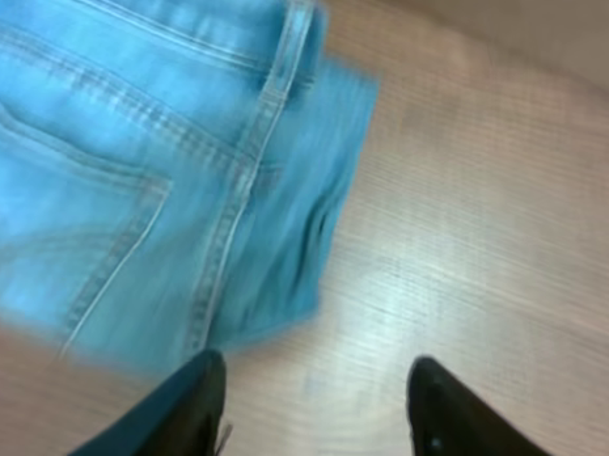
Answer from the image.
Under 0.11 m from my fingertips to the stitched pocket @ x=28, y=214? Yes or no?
No.

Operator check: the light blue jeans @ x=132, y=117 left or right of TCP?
Left.

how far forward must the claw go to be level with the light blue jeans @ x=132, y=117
About 0.206 m.

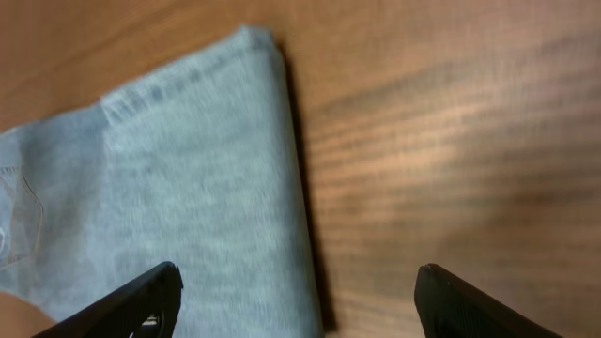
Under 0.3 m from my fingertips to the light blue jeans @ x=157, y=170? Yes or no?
Yes.

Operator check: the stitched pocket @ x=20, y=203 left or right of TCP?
Left.

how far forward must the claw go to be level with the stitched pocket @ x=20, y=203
About 0.252 m.

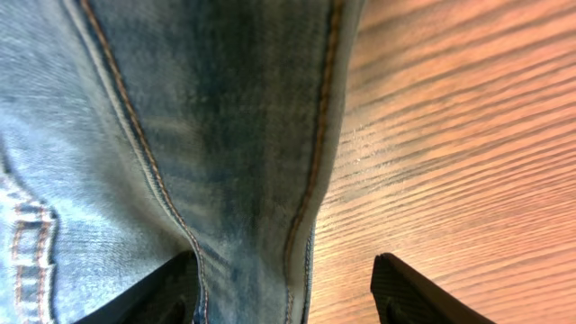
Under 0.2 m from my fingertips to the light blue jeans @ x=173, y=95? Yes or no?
Yes.

